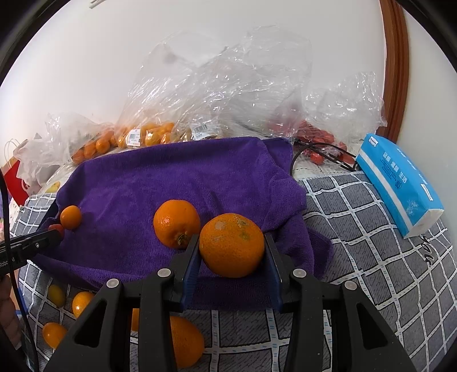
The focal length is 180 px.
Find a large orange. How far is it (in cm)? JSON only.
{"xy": [232, 248], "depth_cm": 9.2}
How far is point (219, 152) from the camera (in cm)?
25.4
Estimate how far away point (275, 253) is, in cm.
9.2
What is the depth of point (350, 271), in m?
0.117
